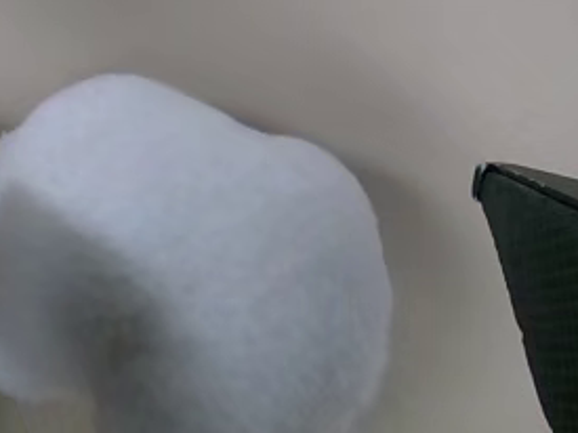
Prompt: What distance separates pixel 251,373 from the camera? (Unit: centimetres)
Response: Approximately 10.9 cm

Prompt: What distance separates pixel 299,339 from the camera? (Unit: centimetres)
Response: Approximately 11.2 cm

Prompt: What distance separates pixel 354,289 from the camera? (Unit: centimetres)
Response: Approximately 11.9 cm

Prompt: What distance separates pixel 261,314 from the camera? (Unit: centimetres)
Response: Approximately 11.0 cm

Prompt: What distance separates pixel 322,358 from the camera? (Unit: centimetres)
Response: Approximately 11.5 cm

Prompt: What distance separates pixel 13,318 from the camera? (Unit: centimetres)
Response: Approximately 11.1 cm

